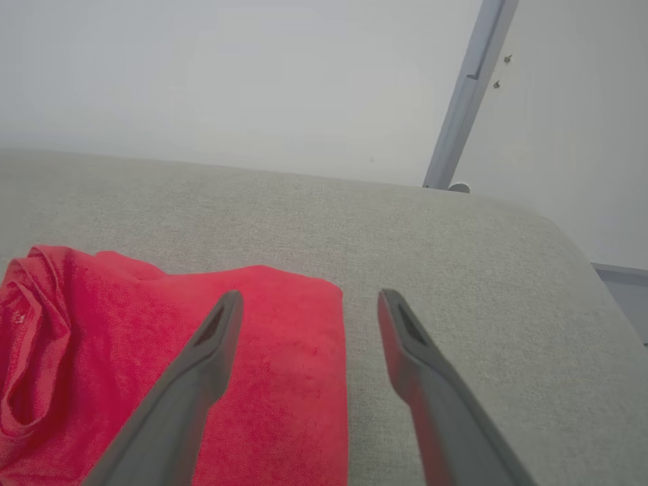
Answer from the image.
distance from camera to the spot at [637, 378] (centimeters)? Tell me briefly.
The z-distance from the camera to the spot at [637, 378] is 25.6 centimeters.

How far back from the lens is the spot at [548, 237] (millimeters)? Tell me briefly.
From the viewpoint of this photo, the spot at [548, 237] is 392 millimeters away.

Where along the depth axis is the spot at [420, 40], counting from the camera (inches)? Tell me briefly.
In this image, the depth of the spot at [420, 40] is roughly 19.2 inches.

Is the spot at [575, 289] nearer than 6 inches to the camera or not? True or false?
False

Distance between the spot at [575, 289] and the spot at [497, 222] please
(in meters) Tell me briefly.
As the crow flies, the spot at [575, 289] to the spot at [497, 222] is 0.108 meters.

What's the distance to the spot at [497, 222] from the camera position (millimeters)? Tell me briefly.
The distance from the camera to the spot at [497, 222] is 402 millimeters.

